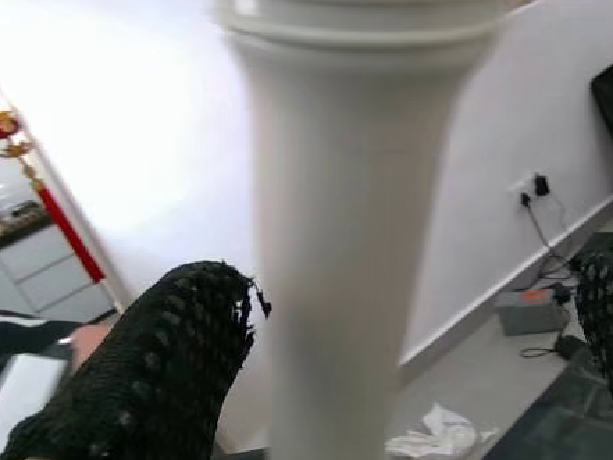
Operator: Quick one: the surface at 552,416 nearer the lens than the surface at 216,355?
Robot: no
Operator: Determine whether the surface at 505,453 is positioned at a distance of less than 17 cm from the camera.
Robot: no
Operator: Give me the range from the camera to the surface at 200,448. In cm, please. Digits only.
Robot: 7.7
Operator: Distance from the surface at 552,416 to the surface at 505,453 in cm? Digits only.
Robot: 3.9
